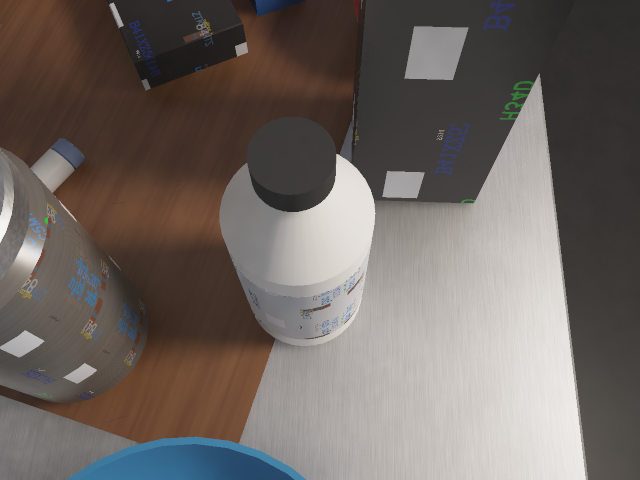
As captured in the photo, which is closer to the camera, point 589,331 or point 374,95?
point 374,95

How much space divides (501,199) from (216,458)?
213mm

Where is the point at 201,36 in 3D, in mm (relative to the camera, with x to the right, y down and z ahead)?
(-72, -124, 371)

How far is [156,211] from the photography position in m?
0.356

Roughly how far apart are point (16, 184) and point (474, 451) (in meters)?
0.239

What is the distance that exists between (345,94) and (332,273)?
18.8cm

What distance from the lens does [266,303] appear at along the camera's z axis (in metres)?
0.265

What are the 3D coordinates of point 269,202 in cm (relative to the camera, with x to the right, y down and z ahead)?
(-1.7, -1.3, 20.7)

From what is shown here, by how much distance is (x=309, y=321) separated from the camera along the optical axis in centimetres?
28.0

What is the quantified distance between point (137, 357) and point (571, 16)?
61.33 inches

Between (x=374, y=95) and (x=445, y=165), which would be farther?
(x=445, y=165)

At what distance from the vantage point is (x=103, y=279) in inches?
10.20

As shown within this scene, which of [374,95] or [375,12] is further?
[374,95]

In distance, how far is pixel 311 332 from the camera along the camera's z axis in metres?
0.299

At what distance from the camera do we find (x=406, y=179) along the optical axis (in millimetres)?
332

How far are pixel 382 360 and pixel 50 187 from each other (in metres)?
0.212

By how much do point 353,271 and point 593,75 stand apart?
4.737 ft

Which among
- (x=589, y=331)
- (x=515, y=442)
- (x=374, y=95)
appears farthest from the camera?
(x=589, y=331)

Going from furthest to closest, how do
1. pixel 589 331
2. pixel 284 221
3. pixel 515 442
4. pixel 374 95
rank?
1. pixel 589 331
2. pixel 515 442
3. pixel 374 95
4. pixel 284 221

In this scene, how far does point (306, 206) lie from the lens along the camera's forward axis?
20.7 centimetres

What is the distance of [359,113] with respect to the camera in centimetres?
27.7

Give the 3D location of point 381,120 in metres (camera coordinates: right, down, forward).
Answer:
(0.028, -0.055, 0.282)

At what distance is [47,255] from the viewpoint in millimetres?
207
